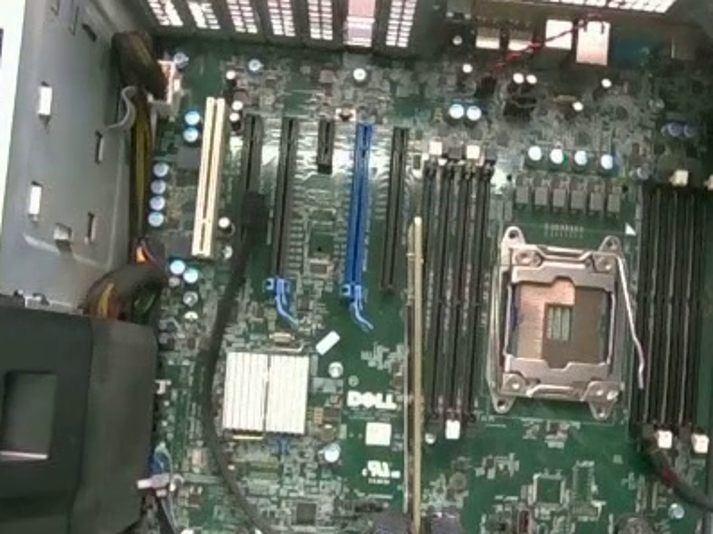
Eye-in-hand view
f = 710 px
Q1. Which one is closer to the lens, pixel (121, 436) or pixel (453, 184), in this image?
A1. pixel (121, 436)

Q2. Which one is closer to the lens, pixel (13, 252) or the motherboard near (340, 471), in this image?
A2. pixel (13, 252)

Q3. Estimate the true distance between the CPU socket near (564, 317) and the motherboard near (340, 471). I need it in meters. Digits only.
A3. 0.150

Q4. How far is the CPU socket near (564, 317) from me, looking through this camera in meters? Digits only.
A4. 0.389

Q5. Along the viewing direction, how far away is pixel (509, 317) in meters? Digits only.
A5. 0.388

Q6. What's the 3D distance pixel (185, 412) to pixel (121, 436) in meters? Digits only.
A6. 0.072

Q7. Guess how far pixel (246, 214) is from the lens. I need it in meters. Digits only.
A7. 0.375

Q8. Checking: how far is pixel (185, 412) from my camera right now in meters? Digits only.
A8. 0.381

